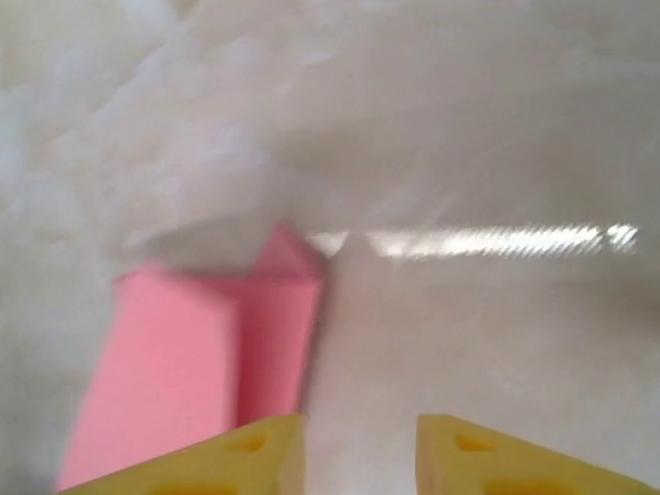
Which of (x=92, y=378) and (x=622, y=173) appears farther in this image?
(x=92, y=378)

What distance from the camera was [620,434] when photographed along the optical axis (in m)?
0.116

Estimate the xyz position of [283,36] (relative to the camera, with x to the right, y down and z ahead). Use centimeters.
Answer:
(-1.2, -5.3, 14.5)

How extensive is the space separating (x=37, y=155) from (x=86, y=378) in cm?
7.7

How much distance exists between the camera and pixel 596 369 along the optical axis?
0.384ft

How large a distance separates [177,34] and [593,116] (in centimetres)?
11.3

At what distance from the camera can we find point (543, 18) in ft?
0.372

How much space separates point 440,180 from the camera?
0.129 m

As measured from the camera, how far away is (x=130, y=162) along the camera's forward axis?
0.179 m

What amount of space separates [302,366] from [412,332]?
1.27 inches

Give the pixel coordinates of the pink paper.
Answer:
[180,356]

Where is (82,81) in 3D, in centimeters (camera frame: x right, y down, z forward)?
(-7.8, -5.3, 18.6)

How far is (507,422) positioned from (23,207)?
0.176m

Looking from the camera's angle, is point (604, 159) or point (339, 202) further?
point (339, 202)

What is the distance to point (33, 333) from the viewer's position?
215 millimetres

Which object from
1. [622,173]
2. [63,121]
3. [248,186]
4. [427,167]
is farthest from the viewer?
[63,121]

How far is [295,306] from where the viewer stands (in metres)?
0.150

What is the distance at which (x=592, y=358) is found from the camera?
4.61 inches
